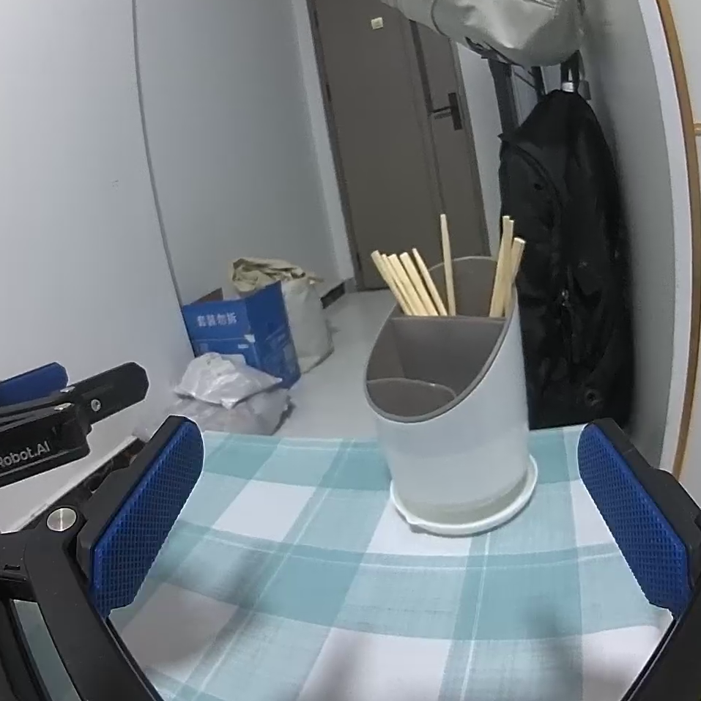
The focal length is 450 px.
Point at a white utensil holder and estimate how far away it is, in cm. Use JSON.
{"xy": [453, 410], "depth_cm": 26.0}
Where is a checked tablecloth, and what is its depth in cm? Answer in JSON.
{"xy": [344, 571], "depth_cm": 27.0}
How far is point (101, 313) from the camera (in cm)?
112.0
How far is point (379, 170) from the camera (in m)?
2.60
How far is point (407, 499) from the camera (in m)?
0.31
